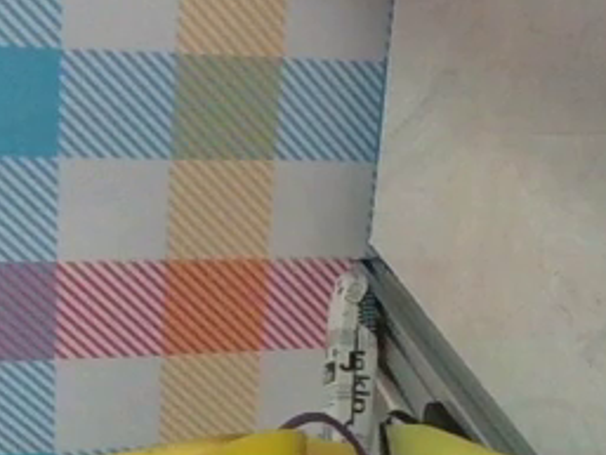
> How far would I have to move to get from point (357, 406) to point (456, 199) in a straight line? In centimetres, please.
20.5
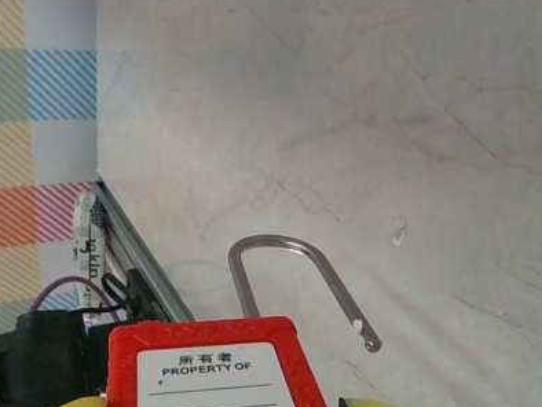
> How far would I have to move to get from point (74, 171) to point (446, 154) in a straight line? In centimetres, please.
60.7
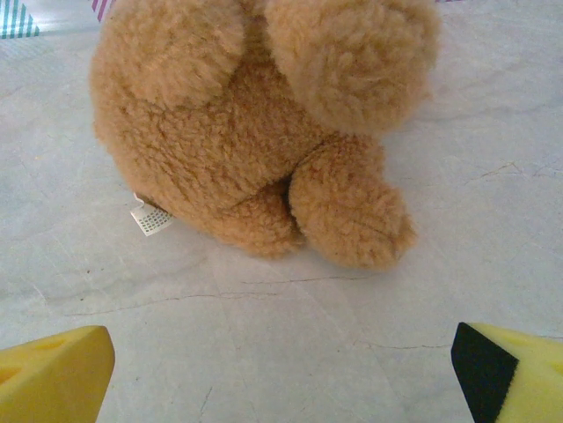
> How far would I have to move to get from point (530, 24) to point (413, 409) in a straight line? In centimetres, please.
34.3
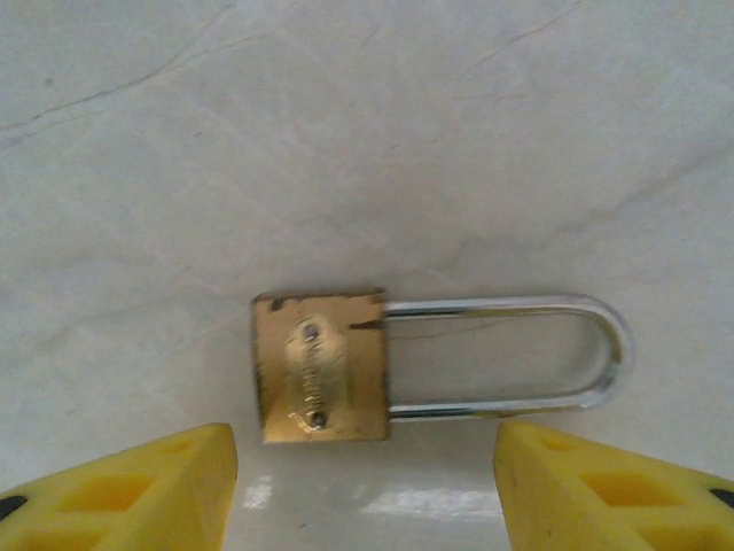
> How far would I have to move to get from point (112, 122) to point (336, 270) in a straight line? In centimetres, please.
5.6
